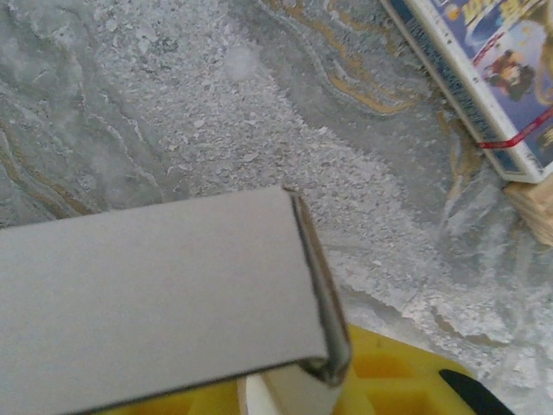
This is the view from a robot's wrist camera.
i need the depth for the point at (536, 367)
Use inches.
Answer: 5.9 in
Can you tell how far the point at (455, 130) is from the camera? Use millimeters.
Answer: 132 mm
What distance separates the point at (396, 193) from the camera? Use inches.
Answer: 5.3 in
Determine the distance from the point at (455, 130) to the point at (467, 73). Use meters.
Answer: 0.027 m
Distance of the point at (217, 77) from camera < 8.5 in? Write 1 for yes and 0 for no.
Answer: 1
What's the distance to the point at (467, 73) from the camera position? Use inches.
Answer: 4.3 in
